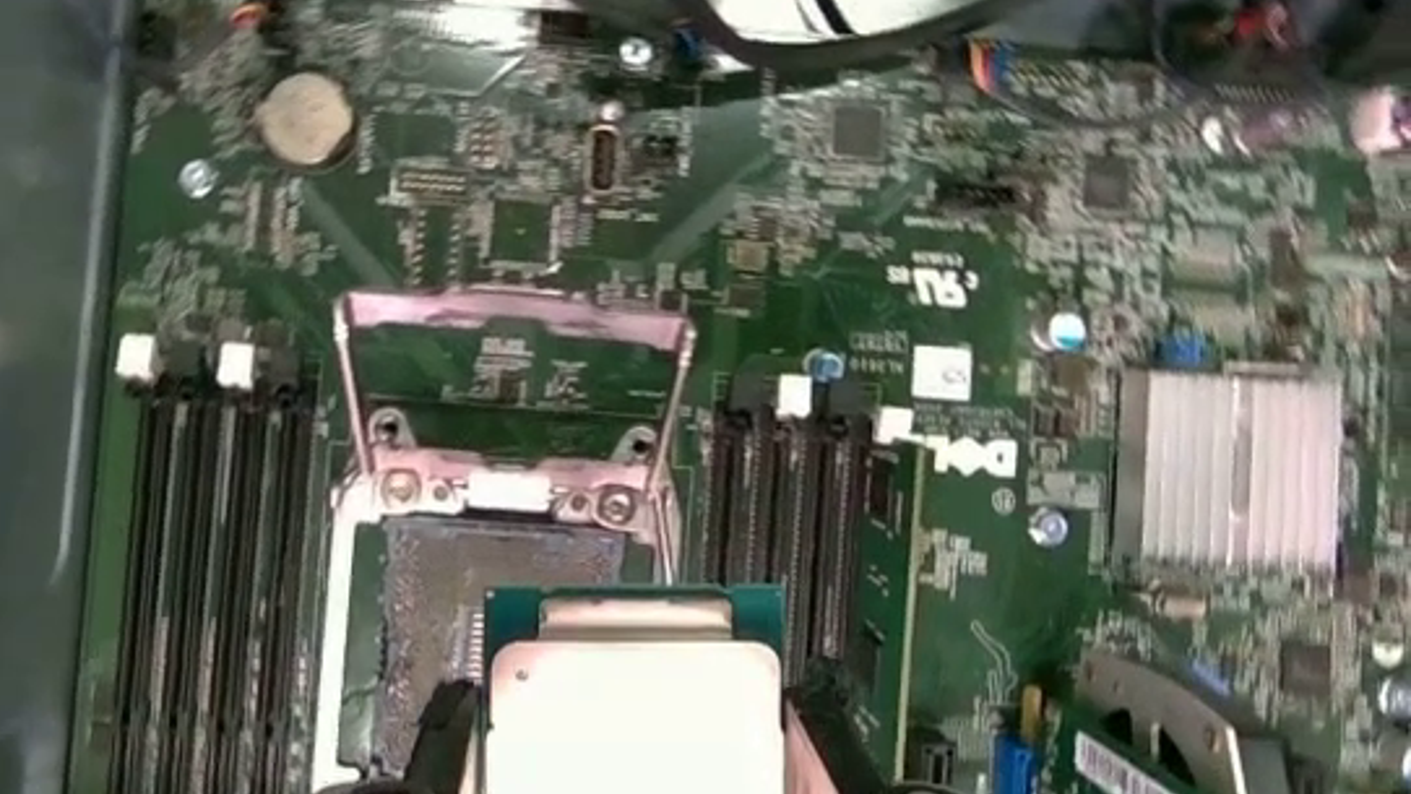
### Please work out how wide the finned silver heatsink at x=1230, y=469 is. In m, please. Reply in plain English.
Just about 0.047 m.

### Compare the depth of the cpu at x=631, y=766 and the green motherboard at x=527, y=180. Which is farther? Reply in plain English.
It would be the green motherboard.

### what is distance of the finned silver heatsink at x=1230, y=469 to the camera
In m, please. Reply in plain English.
The camera is 0.222 m from the finned silver heatsink at x=1230, y=469.

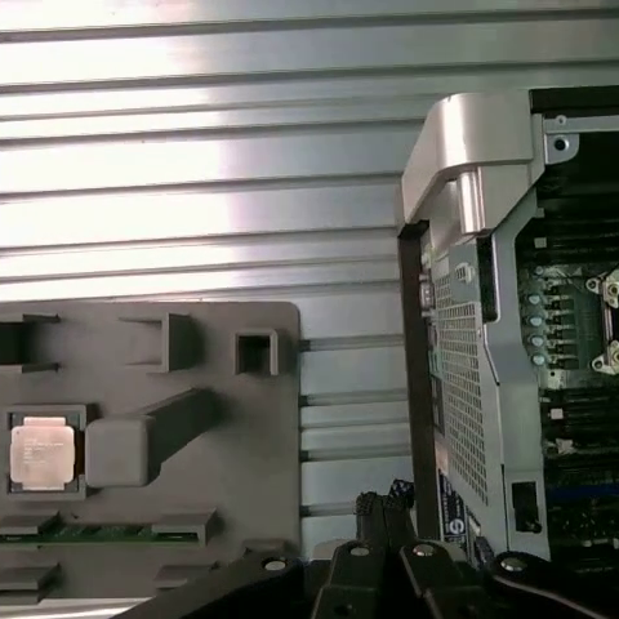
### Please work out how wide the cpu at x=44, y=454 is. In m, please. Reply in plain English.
Just about 0.044 m.

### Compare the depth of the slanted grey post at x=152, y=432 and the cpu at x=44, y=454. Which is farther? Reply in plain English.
It would be the cpu.

